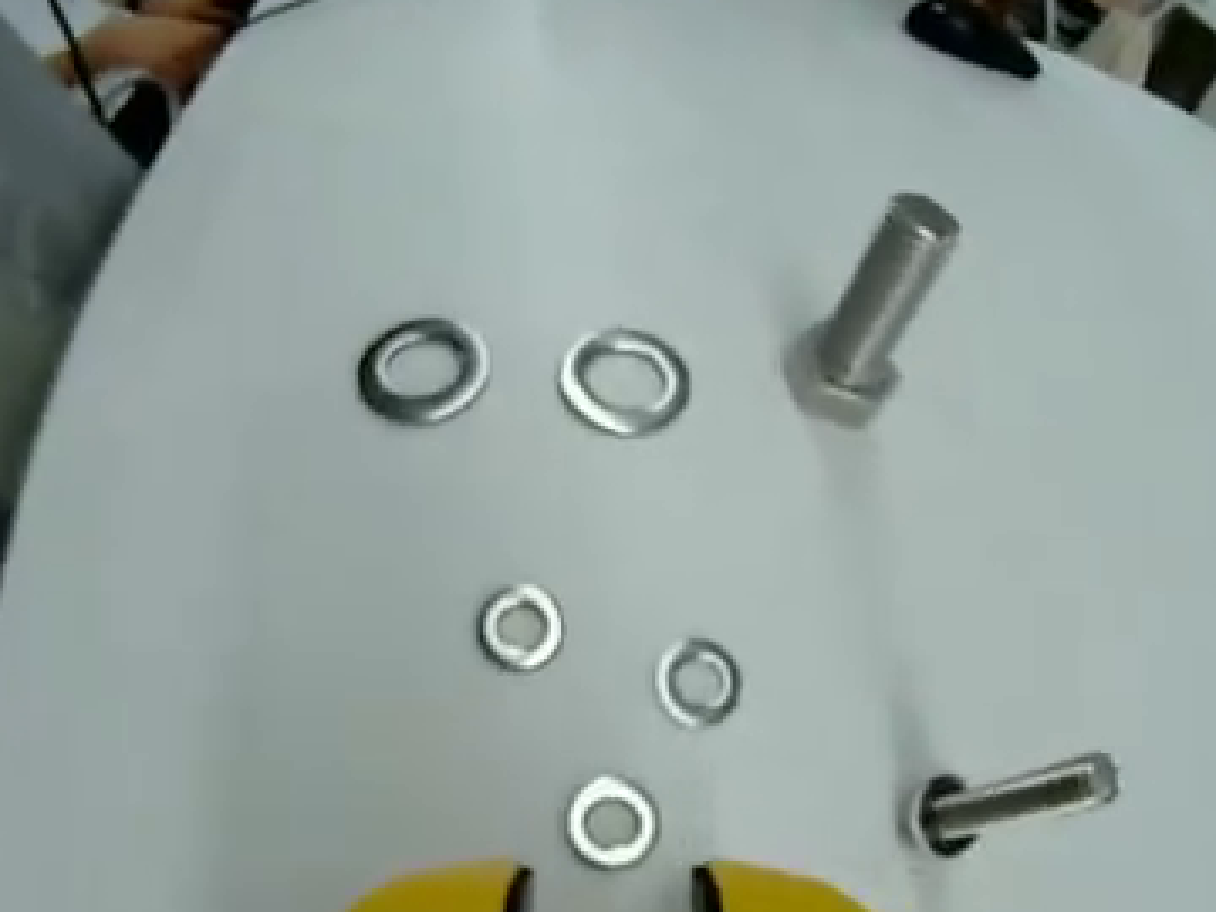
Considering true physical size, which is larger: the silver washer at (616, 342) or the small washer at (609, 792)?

The silver washer

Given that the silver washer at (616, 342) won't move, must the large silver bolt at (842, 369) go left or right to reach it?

Left

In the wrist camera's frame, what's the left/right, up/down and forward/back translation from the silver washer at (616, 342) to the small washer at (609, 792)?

0.004 metres to the left; 0.108 metres down; 0.052 metres back

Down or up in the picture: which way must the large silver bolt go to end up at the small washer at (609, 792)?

Down

